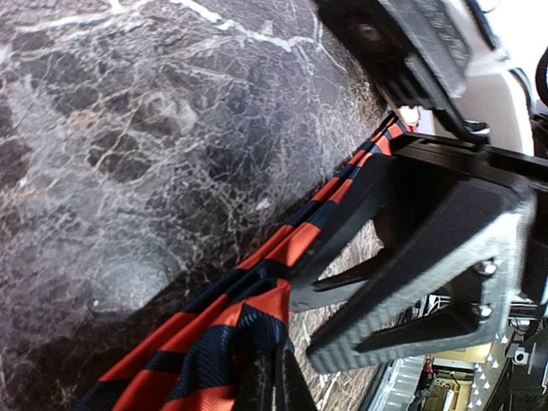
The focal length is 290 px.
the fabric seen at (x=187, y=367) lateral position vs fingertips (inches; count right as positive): -1.0
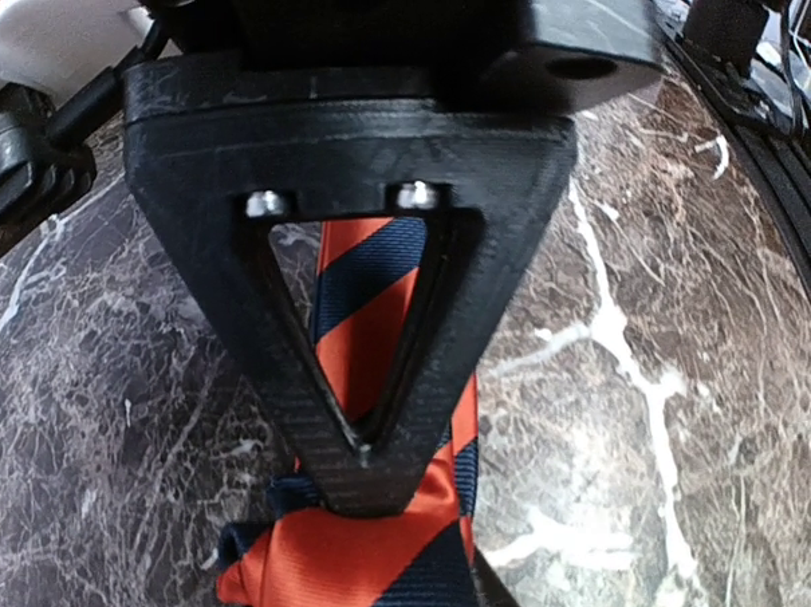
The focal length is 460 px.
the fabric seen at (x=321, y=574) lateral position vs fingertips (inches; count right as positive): -0.4
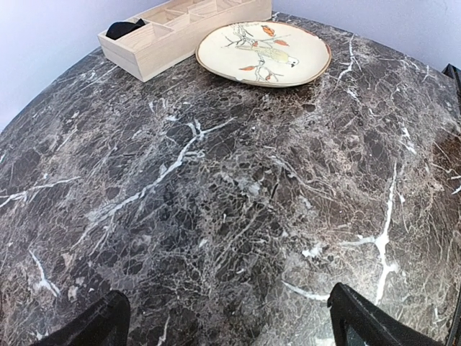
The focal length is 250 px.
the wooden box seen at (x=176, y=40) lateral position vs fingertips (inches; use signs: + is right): -3.0
